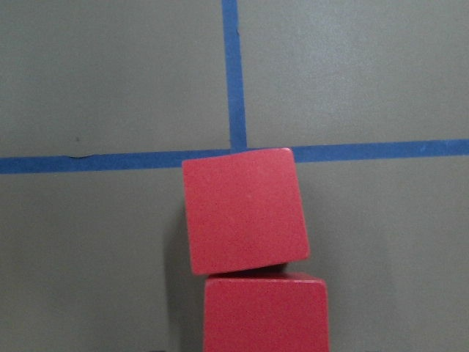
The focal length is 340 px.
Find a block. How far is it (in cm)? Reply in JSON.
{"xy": [245, 208], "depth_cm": 14.7}
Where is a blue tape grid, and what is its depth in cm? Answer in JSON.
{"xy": [451, 147], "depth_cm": 20.2}
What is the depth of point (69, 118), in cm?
20.9
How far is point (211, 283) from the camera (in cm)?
13.8
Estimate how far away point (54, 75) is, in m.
0.214
